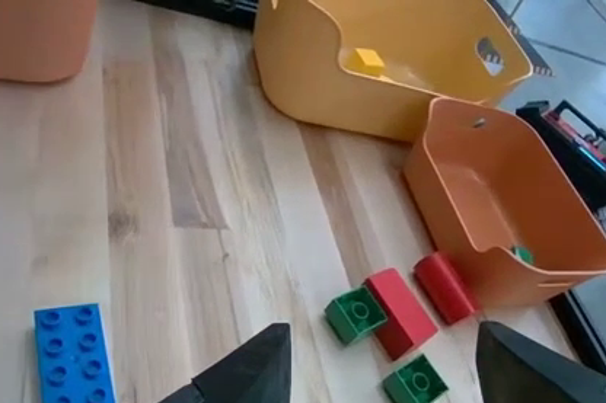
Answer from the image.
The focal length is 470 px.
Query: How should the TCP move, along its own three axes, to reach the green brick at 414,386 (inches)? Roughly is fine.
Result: Move 2 in to the right, 5 in down and 7 in forward.
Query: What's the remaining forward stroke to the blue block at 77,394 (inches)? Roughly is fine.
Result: 4 in ahead.
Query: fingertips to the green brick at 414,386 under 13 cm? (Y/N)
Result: N
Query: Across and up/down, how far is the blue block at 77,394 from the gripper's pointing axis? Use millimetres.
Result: The sideways and vertical offset from the gripper's axis to the blue block at 77,394 is 143 mm to the left and 90 mm down.
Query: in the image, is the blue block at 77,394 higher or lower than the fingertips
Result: The blue block at 77,394 is lower in the image.
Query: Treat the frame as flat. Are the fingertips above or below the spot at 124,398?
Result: In the frame, the fingertips are above the spot at 124,398.
